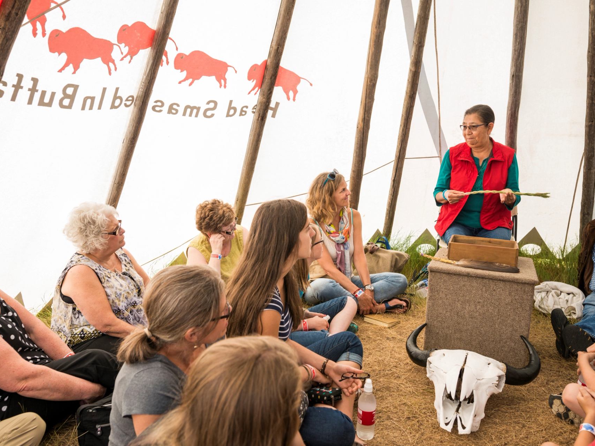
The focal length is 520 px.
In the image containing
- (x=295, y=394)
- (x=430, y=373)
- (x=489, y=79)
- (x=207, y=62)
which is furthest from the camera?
(x=489, y=79)

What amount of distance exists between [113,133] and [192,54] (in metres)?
0.88

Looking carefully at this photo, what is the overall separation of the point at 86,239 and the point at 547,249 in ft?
13.5

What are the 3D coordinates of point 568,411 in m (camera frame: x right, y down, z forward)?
(1.29, 0.90, 2.48)

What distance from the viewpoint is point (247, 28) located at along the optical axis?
4208 mm

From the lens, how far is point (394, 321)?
3.73 metres

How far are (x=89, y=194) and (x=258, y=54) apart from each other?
183 centimetres

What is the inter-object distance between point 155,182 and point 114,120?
629 mm

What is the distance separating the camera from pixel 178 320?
1493 millimetres

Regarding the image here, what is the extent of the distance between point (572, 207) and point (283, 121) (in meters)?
2.81

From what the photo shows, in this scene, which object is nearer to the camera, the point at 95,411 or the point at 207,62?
the point at 95,411

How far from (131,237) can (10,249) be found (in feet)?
3.03

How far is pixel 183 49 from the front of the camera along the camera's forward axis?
3901 millimetres

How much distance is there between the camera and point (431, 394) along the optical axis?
2725 mm

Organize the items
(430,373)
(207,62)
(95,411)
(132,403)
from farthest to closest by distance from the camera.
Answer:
(207,62) → (430,373) → (95,411) → (132,403)

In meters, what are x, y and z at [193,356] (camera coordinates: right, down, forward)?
(-0.33, 0.43, 1.65)

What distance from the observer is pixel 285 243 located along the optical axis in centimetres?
213

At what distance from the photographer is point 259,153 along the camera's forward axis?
4.75 meters

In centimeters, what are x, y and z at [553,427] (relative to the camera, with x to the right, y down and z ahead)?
(120, 96, 244)

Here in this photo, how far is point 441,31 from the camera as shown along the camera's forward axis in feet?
16.0

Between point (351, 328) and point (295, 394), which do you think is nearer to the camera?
point (295, 394)

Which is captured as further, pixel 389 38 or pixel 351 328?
pixel 389 38

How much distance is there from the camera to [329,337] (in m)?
2.54
